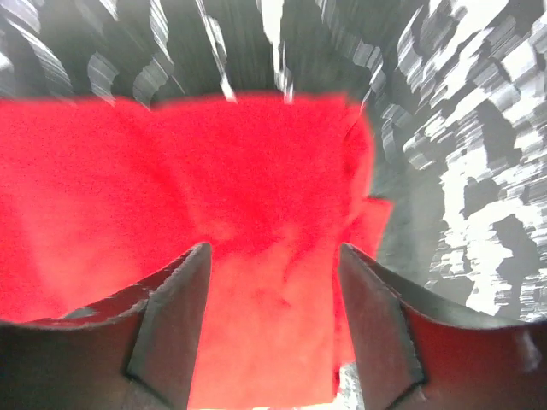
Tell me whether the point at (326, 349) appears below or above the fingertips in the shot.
below
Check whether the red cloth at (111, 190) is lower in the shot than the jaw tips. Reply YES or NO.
NO
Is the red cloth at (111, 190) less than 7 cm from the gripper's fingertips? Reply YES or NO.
NO
